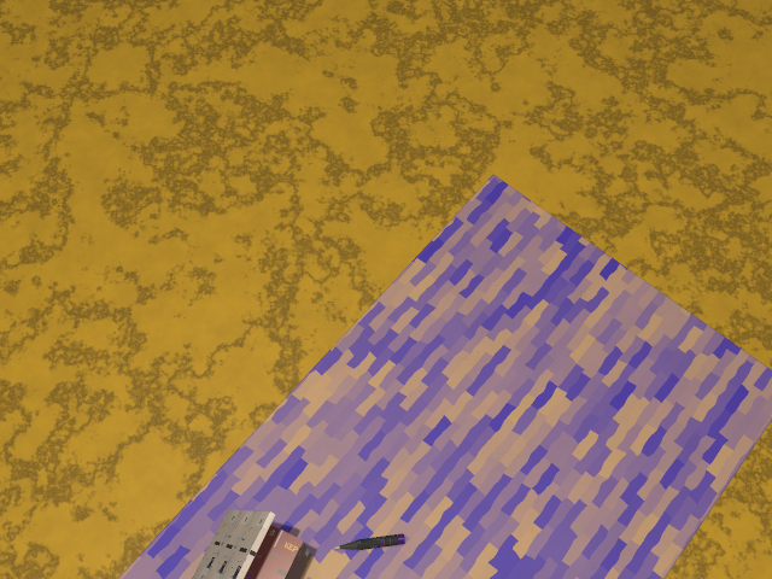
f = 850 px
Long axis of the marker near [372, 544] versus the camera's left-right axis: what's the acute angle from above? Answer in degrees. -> 7°
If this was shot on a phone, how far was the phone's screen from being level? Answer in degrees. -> 24°
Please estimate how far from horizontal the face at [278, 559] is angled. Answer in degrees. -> 0°
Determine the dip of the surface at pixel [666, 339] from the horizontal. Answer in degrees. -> 0°
